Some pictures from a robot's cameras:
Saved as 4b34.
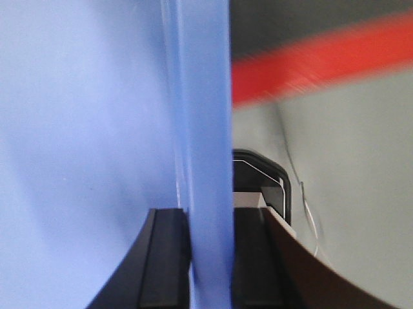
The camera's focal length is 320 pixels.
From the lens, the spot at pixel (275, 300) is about 0.074 meters away.
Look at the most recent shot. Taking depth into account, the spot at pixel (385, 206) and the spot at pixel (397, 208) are 0.043 meters apart.
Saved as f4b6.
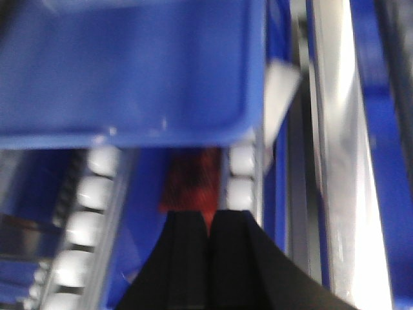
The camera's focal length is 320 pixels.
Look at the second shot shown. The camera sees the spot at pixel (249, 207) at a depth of 0.292 meters.
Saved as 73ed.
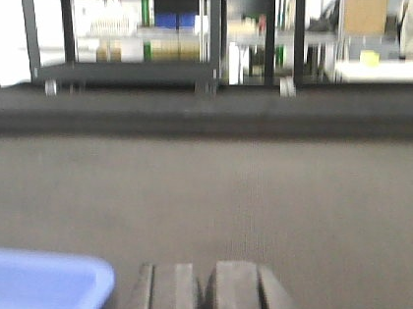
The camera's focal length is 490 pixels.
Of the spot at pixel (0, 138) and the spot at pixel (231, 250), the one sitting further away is the spot at pixel (0, 138).
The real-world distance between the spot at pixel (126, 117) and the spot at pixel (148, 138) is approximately 0.062 meters.
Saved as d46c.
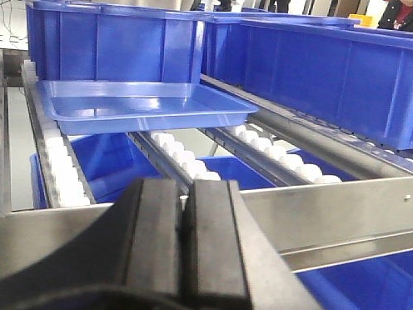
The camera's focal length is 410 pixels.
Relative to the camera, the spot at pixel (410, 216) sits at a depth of 0.546 meters.
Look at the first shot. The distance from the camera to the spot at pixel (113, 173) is 0.185 meters.
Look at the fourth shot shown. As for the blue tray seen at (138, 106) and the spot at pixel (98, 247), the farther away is the blue tray seen at (138, 106).
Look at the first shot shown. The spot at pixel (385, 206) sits 0.922 meters from the camera.
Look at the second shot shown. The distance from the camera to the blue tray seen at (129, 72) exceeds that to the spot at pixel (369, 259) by 0.098 meters.
